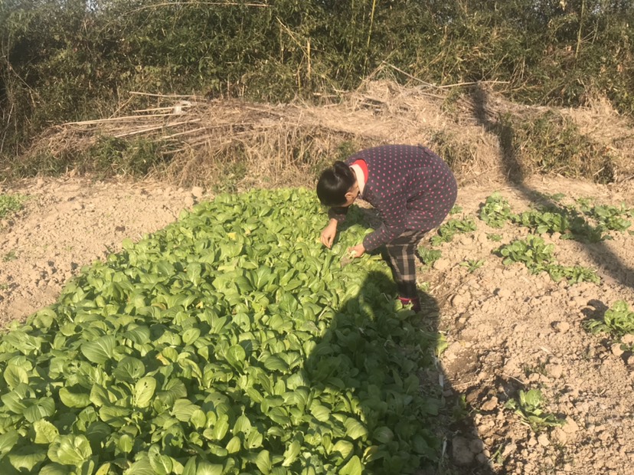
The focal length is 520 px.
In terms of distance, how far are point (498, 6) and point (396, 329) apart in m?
7.02

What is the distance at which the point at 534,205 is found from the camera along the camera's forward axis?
5.70 m

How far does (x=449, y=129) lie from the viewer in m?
7.34

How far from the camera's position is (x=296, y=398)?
8.00 feet

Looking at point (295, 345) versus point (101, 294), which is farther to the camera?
point (101, 294)

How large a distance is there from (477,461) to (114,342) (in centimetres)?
198

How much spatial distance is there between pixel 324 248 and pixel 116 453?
8.05ft

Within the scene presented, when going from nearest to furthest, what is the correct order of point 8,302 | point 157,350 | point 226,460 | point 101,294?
point 226,460
point 157,350
point 101,294
point 8,302

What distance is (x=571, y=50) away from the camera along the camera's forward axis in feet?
26.8

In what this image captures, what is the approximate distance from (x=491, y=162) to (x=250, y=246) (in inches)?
174

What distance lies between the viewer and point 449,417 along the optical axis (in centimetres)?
301

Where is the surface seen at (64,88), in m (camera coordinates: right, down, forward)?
(-3.88, -2.29, 7.97)

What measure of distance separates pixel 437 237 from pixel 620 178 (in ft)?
10.6

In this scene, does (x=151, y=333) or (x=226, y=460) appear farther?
(x=151, y=333)

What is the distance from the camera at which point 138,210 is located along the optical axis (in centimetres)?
595

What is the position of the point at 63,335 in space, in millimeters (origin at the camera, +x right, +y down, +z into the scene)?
(-1445, 560, 2949)

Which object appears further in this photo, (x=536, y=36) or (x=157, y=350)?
(x=536, y=36)

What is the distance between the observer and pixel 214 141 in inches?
293

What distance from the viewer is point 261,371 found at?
8.39ft

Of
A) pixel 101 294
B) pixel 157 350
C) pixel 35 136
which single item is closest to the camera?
pixel 157 350

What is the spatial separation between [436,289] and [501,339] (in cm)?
89

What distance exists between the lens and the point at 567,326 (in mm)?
3561

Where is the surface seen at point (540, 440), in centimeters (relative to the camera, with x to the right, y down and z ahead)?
(116, 105, 269)
